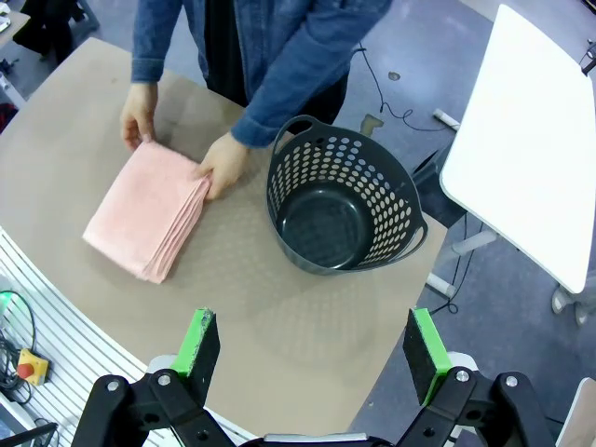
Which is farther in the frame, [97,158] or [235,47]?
[97,158]

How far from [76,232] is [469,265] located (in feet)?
5.837

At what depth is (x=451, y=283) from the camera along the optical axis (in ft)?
5.420

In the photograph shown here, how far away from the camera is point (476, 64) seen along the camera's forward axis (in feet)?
7.143

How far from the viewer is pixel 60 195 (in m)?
0.667

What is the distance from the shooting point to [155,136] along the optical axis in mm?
726

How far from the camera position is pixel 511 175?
82.4 centimetres

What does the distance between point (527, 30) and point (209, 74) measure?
1400 mm

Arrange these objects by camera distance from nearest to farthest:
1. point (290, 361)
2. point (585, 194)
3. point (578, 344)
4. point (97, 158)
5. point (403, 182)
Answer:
1. point (403, 182)
2. point (290, 361)
3. point (97, 158)
4. point (585, 194)
5. point (578, 344)

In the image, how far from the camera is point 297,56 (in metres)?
0.511

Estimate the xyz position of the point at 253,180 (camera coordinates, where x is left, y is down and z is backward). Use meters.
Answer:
(0.097, -0.106, -0.725)

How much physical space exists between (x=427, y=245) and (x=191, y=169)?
540 mm

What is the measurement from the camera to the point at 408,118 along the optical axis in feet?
6.382

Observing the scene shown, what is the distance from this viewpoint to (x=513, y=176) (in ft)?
2.702

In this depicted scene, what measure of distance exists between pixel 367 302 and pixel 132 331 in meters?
0.487

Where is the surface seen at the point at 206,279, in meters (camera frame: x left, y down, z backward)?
(0.185, 0.102, -0.655)

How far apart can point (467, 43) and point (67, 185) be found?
2871 millimetres

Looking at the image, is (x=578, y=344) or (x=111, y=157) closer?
(x=111, y=157)

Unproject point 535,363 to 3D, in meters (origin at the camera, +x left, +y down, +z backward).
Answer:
(-1.419, 0.808, -1.561)

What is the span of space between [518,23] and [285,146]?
1.394 m

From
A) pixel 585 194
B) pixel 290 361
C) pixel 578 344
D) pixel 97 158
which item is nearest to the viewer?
pixel 290 361

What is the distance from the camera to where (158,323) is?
0.620m
